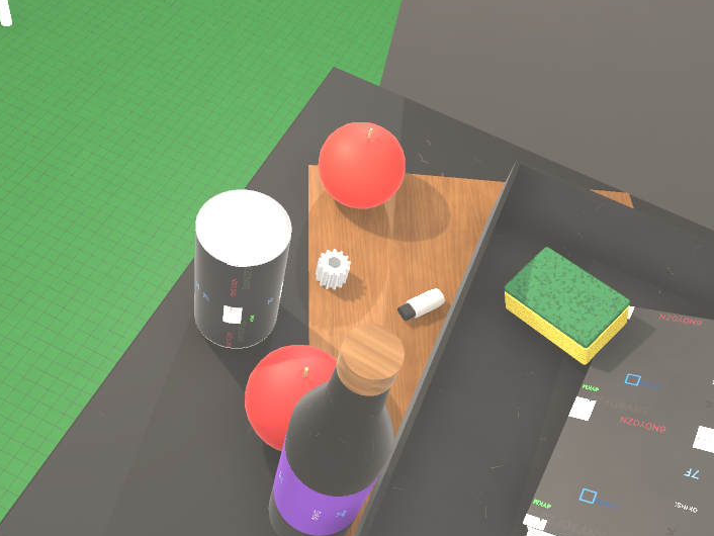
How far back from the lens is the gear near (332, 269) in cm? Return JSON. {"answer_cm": 65.2}
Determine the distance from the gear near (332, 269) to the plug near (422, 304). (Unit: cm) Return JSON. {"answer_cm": 8.1}
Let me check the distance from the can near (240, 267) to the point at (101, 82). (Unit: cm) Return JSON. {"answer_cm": 170.5}
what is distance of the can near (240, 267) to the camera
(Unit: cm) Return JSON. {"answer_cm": 52.6}
